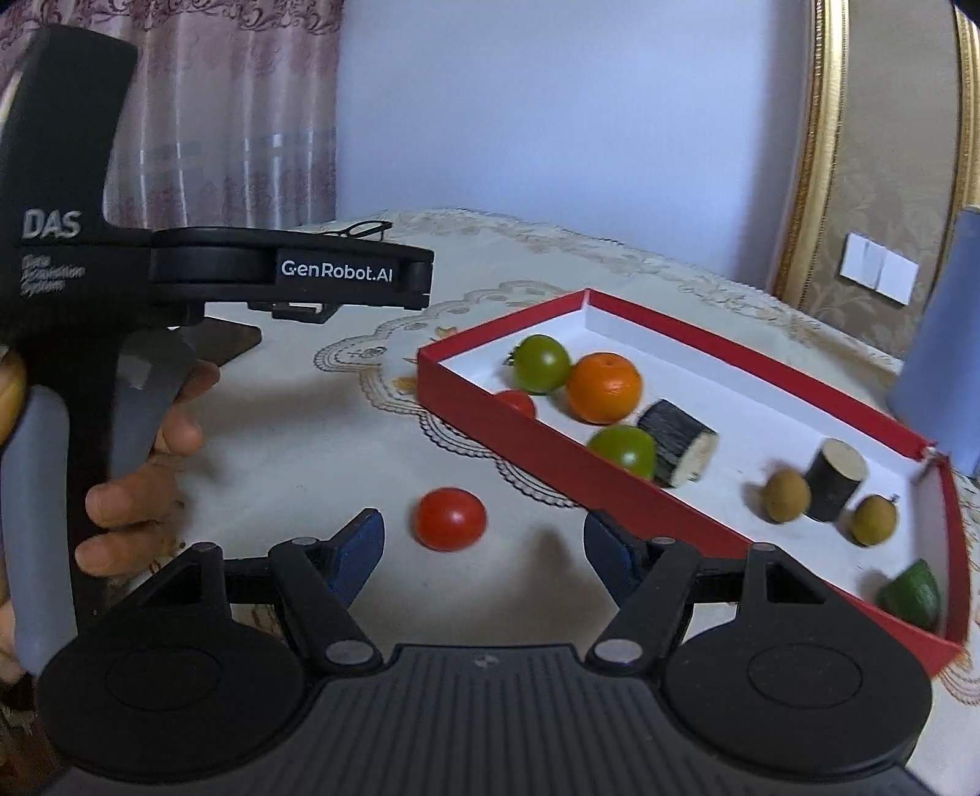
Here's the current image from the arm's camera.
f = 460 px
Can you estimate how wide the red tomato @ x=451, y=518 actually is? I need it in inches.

About 1.1 inches across.

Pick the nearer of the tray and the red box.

Going with the red box.

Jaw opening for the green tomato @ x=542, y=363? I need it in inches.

I'd put it at 1.3 inches.

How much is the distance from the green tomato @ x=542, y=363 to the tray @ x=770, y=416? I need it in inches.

Roughly 6.7 inches.

